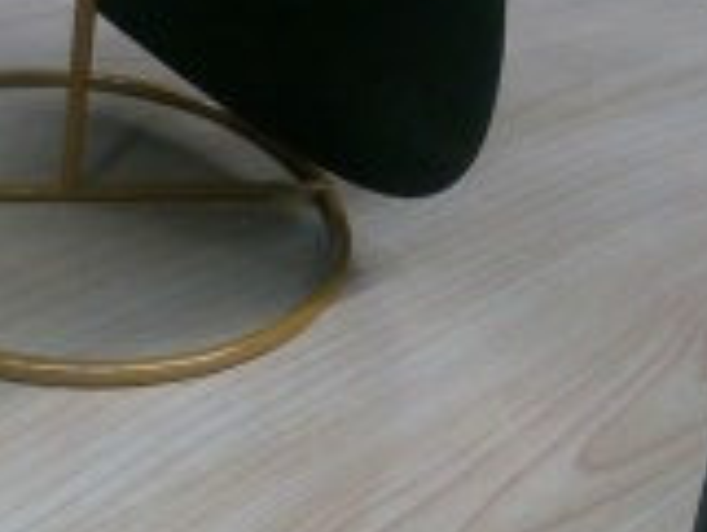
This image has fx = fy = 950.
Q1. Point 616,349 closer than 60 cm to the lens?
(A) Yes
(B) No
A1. A

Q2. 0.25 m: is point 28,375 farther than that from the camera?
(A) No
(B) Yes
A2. A

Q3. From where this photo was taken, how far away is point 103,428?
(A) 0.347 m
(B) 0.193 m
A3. B

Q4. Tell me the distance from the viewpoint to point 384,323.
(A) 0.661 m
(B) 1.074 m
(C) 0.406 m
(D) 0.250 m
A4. D

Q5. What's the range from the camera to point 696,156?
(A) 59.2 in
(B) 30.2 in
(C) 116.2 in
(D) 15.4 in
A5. D

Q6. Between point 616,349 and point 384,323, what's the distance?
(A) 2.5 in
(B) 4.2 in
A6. A

